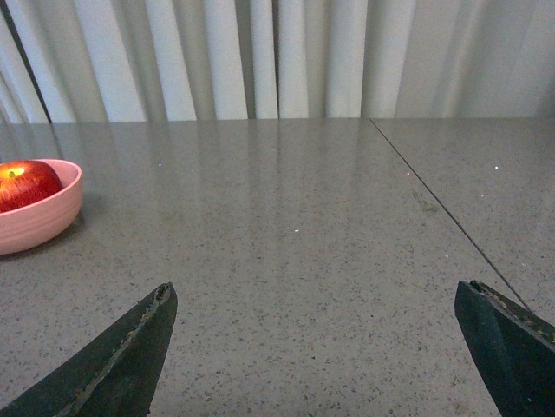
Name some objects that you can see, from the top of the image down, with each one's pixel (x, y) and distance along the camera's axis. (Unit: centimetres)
- white curtain: [65, 61]; 68.3 cm
- red apple: [22, 183]; 31.8 cm
- pink bowl: [30, 226]; 29.6 cm

